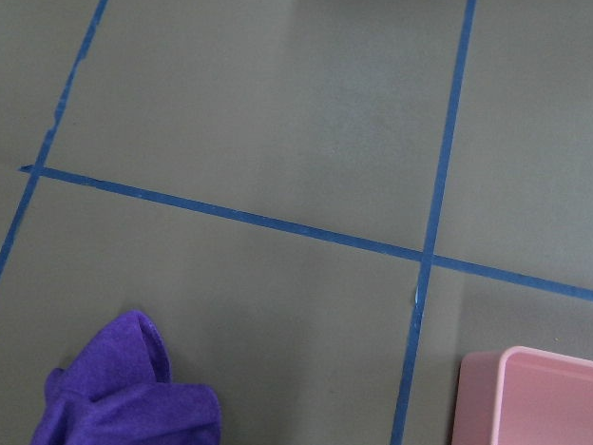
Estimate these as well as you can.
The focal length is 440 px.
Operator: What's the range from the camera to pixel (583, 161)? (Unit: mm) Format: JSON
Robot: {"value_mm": 441}
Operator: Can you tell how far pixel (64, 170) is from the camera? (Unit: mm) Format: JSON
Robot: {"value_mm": 449}
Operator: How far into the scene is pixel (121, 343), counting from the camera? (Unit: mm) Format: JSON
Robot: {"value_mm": 382}
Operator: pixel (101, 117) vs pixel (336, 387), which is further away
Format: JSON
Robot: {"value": "pixel (101, 117)"}
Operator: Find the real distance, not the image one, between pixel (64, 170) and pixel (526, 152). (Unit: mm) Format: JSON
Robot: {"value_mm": 471}
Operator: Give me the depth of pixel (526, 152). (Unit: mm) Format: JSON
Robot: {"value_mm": 444}
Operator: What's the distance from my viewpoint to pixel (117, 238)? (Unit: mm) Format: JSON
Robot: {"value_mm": 431}
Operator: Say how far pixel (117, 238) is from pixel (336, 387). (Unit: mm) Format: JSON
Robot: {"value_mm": 253}
